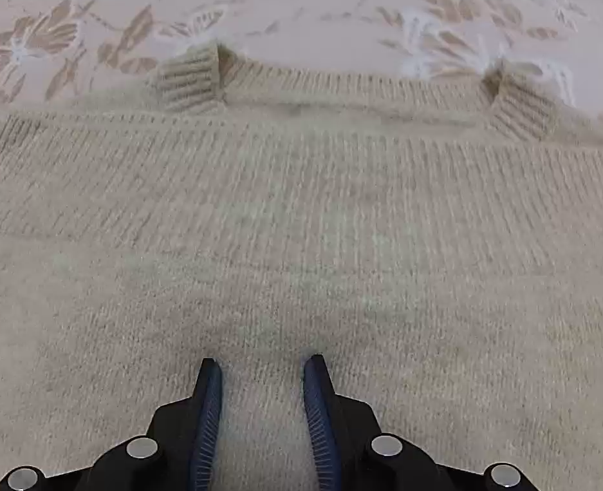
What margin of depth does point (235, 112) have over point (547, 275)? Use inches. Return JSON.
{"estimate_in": 1.8}

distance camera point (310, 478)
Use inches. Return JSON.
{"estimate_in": 3.7}

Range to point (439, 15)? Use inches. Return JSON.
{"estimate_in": 8.4}

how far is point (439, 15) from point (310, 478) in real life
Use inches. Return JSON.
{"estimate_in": 10.1}

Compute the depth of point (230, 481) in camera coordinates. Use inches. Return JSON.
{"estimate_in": 3.6}

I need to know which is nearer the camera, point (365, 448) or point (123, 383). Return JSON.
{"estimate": "point (365, 448)"}

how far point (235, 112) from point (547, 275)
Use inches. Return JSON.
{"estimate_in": 5.5}

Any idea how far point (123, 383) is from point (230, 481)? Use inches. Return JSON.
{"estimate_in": 1.7}

